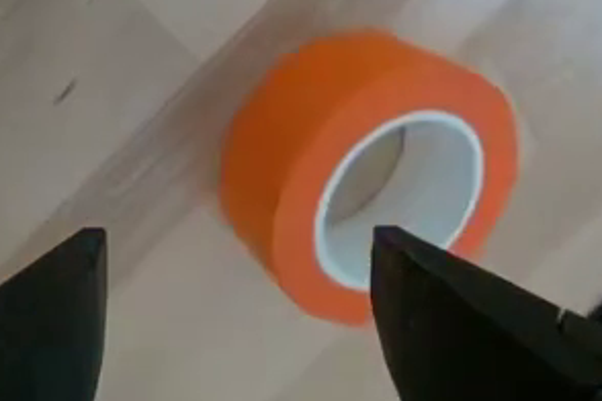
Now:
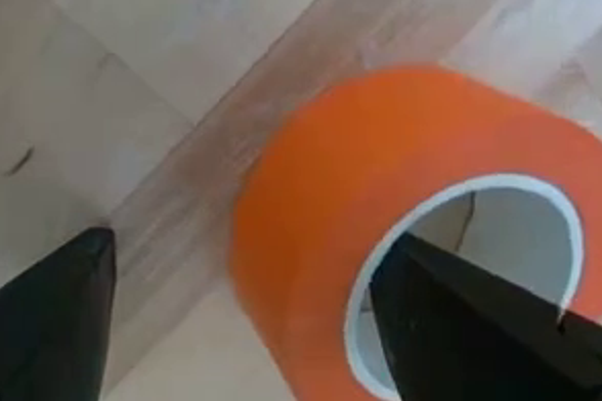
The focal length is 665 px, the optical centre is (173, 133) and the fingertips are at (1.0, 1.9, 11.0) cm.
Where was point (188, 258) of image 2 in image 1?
[190, 172]
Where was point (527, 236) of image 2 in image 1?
[444, 159]
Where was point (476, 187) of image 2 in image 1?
[408, 120]
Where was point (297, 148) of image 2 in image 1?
[279, 86]
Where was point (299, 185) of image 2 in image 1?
[283, 109]
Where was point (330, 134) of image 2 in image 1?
[305, 72]
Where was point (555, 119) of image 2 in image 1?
[466, 72]
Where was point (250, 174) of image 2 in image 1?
[242, 105]
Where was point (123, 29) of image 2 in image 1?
out of view
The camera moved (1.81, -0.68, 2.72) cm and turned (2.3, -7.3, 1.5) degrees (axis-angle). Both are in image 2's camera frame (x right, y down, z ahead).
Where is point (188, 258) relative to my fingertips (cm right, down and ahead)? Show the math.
In image 1: (190, 172)
Lens distortion: small
Corrected for the turn = (190, 172) rotated by (-2.3, 7.3, -1.5) degrees = (277, 198)
Shift in x = 277 − 188 = 89 px
Pixels from centre = 277 − 173 = 104 px
Depth = (focal length × move right − pixels from centre × move ahead) ÷ shift = (665 × 1.81 − 104 × 2.72) ÷ 89 = (1203.65 − 282.88) ÷ 89 = 920.77 ÷ 89 = 10.3 cm
Right of the camera = (x − centre x) × depth ÷ focal length = (188 − 173) × 10.3 ÷ 665 = 0.2 cm
Down from the camera = (y − centre y) × depth ÷ focal length = (258 − 133) × 10.3 ÷ 665 = 1.9 cm
From the fingertips = (right, down, depth) − fingertips = (0.2, 1.9, 10.3) − (1.0, 1.9, 11.0) = (-0.8, 0.0, -0.7) cm
Would the fingertips close on that exact spot? yes
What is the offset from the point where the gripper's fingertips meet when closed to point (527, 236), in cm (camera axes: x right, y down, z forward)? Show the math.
In image 1: (444, 159)
Lens distortion: small
Corrected for the turn = (444, 159) rotated by (-2.3, 7.3, -1.5) degrees = (551, 180)
Shift in y = 180 − 236 = -56 px
Pixels from centre = 180 − 133 = 47 px
Depth = (focal length × move down − pixels from centre × move ahead) ÷ shift = (665 × (-0.68) − 47 × 2.72) ÷ (-56) = (-452.2 − 127.84) ÷ (-56) = -580.04 ÷ (-56) = 10.4 cm
Right of the camera = (x − centre x) × depth ÷ focal length = (527 − 173) × 10.4 ÷ 665 = 5.5 cm
Down from the camera = (y − centre y) × depth ÷ focal length = (236 − 133) × 10.4 ÷ 665 = 1.6 cm
From the fingertips = (right, down, depth) − fingertips = (5.5, 1.6, 10.4) − (1.0, 1.9, 11.0) = (4.5, -0.3, -0.6) cm
Would the fingertips close on that exact spot? maybe
